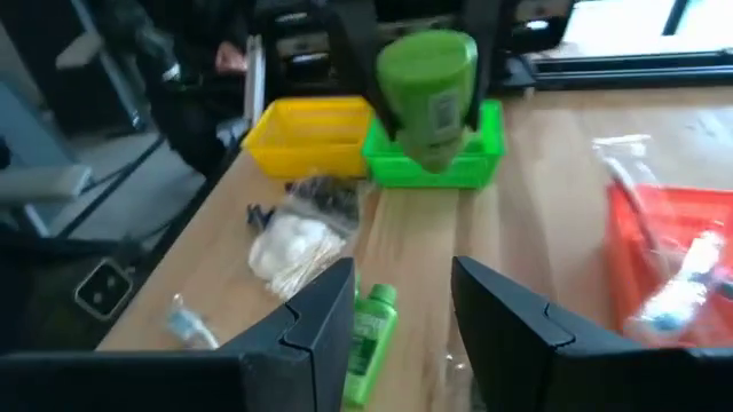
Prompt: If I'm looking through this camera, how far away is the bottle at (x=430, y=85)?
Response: I'd estimate 14 centimetres.

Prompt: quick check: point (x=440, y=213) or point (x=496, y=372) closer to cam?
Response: Closer: point (x=496, y=372)

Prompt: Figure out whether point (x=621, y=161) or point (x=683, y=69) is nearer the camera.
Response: Point (x=621, y=161) is in front.

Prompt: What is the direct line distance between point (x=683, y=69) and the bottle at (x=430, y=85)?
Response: Looks like 58 centimetres.

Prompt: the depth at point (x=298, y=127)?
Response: 53 centimetres from the camera.

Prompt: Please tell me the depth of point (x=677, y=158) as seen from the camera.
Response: 42 centimetres or so.

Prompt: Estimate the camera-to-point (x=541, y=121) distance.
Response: The depth is 50 centimetres.

